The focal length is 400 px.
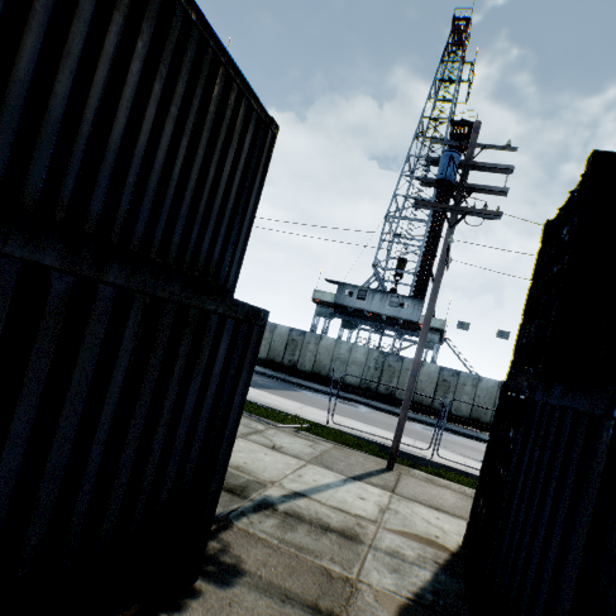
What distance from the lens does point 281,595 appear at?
434 cm

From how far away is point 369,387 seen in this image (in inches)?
1082

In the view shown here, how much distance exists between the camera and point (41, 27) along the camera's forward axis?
128 inches

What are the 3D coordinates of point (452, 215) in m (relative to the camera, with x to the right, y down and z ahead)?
(3.99, -2.52, 11.18)

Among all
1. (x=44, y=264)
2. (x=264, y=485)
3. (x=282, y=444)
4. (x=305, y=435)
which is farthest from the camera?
(x=305, y=435)

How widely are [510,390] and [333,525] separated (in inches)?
145

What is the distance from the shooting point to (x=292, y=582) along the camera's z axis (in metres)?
4.62

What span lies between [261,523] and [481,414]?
2269 centimetres

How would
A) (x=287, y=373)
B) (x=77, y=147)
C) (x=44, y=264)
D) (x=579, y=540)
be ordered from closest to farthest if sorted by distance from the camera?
(x=44, y=264) < (x=579, y=540) < (x=77, y=147) < (x=287, y=373)

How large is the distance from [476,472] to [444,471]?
1211 mm

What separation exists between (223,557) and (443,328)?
94.7 ft

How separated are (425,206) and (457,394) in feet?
57.6

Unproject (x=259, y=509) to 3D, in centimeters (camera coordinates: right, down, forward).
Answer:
(-76, 323, 635)

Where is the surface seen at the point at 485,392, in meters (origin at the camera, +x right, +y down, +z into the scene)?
(11.30, 5.43, 25.14)

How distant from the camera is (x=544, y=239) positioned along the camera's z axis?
7.32 meters

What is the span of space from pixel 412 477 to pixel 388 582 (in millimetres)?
5675

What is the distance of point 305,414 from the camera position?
51.2 feet

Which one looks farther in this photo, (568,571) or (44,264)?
(568,571)

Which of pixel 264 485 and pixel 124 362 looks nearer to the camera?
pixel 124 362

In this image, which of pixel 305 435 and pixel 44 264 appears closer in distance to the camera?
pixel 44 264

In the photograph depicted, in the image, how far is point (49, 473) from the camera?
7.77 feet

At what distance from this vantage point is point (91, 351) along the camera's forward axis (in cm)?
247

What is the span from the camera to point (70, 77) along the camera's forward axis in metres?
3.53
